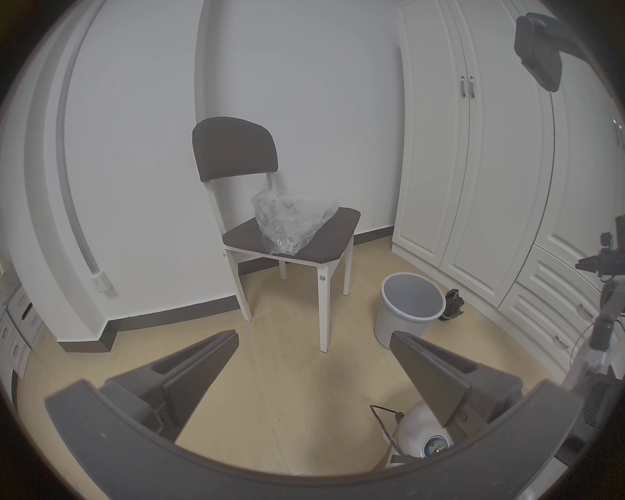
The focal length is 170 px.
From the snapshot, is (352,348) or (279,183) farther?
(279,183)

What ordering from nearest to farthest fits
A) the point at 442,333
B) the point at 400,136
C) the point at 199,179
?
the point at 199,179, the point at 442,333, the point at 400,136

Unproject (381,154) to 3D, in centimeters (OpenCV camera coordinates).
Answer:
(48.4, -68.1, 103.5)

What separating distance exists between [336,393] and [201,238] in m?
0.740

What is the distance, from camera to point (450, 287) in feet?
2.604

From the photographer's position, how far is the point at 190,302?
0.664 metres

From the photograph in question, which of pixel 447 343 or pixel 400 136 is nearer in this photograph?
pixel 447 343

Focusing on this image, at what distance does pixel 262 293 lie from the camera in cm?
87.6

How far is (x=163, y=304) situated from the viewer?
609 millimetres

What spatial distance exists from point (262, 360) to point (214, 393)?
21.5cm

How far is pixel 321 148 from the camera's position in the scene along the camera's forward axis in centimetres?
86.9

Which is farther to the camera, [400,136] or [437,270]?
[400,136]

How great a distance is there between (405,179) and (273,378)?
122.0 centimetres

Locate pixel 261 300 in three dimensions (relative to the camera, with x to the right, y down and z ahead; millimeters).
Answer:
(-267, 256, 829)

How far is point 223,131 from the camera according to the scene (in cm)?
41.4

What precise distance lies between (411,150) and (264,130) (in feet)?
2.669

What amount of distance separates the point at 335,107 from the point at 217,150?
2.505ft

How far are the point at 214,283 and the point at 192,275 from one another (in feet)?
0.344

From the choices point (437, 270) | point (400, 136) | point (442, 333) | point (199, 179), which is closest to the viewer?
point (199, 179)

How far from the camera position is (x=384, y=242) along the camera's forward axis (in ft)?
4.377

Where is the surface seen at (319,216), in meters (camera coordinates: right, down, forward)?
(0.016, -0.087, 0.424)

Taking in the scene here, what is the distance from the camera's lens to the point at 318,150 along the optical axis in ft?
2.847

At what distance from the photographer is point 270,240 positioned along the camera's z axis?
1.150 feet
